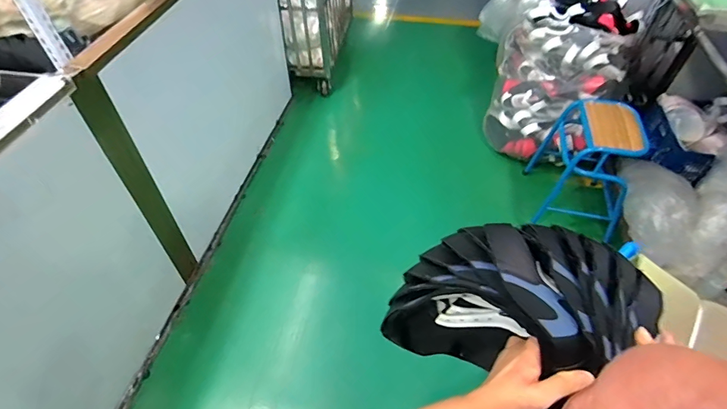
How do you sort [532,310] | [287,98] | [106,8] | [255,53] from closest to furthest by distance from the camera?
1. [532,310]
2. [106,8]
3. [255,53]
4. [287,98]

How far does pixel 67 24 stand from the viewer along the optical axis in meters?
1.22

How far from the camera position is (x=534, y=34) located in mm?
1757

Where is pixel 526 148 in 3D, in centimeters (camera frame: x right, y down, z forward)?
(77.8, -26.8, 192.2)

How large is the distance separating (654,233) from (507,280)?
5.081 feet

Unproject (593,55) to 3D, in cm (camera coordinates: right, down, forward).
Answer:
(95.1, -61.7, 166.9)

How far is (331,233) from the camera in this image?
2.20 m

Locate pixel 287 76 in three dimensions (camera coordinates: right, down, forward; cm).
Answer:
(-40.8, -69.0, 217.0)

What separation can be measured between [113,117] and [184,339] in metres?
0.86

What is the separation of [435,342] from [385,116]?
193.4cm

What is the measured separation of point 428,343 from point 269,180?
1637mm

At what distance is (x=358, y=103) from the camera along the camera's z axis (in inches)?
93.80

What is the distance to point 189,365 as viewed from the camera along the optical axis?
1.49 metres

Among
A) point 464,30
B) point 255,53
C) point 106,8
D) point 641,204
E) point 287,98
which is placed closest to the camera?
point 106,8

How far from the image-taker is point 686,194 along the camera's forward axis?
161.7 cm

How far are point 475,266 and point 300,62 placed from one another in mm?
2019

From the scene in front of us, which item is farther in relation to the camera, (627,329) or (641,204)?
(641,204)

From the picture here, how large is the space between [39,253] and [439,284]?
3.224 ft

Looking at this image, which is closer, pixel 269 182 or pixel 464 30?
pixel 269 182

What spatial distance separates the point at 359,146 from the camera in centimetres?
235.9

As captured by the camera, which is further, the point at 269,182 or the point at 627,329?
the point at 269,182

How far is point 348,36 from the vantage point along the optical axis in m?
2.57

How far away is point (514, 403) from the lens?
0.41 metres
